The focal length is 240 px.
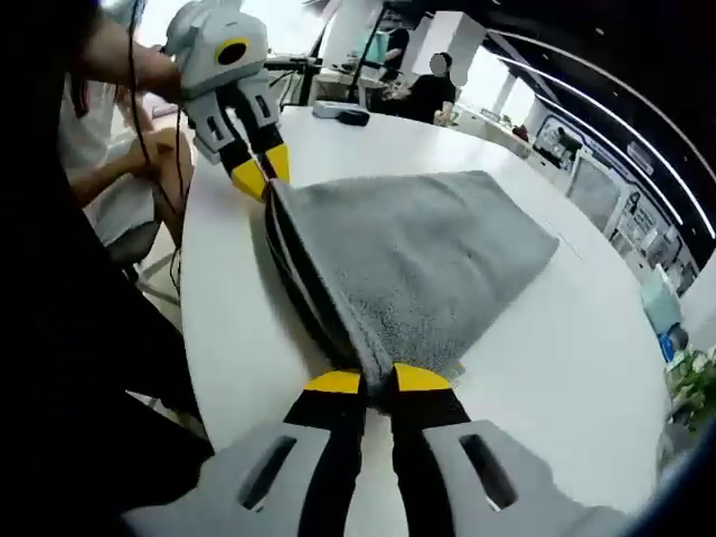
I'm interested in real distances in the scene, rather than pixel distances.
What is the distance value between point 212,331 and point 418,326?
0.124m

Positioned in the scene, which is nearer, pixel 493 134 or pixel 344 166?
pixel 344 166

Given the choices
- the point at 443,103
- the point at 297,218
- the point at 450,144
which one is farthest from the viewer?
the point at 443,103

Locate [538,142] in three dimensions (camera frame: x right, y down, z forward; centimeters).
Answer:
(362.6, -257.4, 370.3)

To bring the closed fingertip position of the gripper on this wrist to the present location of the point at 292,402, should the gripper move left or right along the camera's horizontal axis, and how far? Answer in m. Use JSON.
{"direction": "left", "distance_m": 0.051}

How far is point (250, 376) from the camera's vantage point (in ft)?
0.333

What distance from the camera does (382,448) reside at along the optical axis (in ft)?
0.304

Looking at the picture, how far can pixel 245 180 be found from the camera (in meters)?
0.163

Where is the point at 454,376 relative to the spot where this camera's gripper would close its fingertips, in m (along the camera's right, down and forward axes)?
(0.040, 0.016, 0.000)

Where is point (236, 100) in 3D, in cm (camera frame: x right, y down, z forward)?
(-12.0, -14.4, 14.9)

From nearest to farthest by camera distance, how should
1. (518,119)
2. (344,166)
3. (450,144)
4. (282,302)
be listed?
(282,302) < (344,166) < (450,144) < (518,119)

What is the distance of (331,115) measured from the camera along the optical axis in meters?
0.411

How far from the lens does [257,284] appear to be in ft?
0.459

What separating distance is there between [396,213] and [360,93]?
2054mm

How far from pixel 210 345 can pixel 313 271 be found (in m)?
0.077

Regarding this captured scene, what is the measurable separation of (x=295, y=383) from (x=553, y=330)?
0.229 m

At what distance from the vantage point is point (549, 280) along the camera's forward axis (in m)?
0.235

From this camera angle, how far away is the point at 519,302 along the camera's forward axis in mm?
189

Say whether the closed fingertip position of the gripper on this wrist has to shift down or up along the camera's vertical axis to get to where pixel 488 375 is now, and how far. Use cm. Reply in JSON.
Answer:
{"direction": "down", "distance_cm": 2.1}

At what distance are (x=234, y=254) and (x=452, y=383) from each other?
0.169 meters

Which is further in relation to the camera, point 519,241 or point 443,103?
point 443,103

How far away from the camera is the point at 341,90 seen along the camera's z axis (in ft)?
6.153

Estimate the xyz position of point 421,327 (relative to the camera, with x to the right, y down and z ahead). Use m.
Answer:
(0.030, 0.040, 0.139)

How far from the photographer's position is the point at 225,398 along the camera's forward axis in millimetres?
88

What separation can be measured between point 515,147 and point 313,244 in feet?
10.756

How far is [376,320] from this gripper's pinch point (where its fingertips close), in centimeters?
2.4

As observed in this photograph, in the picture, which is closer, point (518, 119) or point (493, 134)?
point (493, 134)
